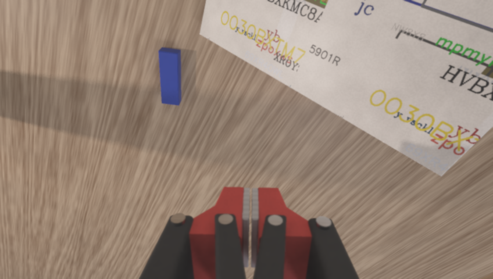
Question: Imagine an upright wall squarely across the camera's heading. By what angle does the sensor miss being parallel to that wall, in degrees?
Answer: 55

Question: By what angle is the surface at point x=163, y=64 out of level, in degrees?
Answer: 1

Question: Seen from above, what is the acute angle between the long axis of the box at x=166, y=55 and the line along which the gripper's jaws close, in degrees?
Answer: 82

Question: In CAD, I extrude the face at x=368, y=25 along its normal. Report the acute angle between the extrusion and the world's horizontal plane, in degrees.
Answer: 51

